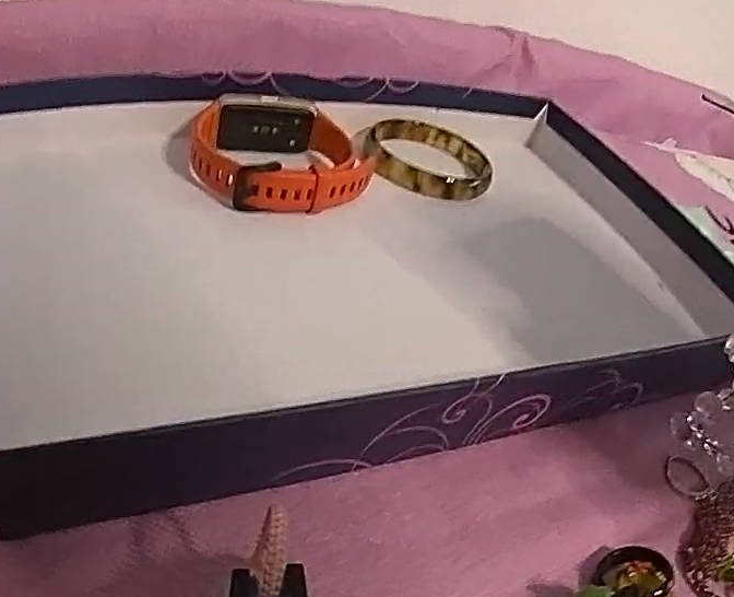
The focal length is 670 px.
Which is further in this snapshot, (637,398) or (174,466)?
(637,398)

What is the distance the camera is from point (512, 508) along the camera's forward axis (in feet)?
0.569

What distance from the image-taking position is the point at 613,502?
7.32 inches

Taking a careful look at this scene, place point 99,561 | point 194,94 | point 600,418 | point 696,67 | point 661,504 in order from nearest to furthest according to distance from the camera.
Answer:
point 99,561 < point 661,504 < point 600,418 < point 194,94 < point 696,67

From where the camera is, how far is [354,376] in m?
0.194

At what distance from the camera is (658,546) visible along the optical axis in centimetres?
17.7

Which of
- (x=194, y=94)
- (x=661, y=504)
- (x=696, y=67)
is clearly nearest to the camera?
(x=661, y=504)

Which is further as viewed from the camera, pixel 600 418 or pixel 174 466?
pixel 600 418

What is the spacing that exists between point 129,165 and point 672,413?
8.92 inches

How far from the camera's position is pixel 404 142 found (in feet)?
1.087

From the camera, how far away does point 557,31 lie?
1.534 ft

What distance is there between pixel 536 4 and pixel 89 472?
1.463 ft

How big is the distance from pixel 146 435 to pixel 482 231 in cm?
19.2

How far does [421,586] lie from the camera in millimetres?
148

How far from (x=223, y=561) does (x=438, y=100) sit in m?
0.262

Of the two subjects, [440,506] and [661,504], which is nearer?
[440,506]

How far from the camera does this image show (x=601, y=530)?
6.93 inches

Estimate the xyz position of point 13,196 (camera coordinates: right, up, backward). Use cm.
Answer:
(-12.7, 4.2, -22.0)

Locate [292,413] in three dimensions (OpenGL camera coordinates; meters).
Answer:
(-0.016, -0.024, -0.138)

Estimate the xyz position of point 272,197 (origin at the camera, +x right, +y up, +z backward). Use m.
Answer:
(-0.034, 0.037, -0.243)

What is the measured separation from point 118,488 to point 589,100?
0.470 m

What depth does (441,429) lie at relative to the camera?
171 millimetres

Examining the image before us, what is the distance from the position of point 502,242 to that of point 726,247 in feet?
0.587
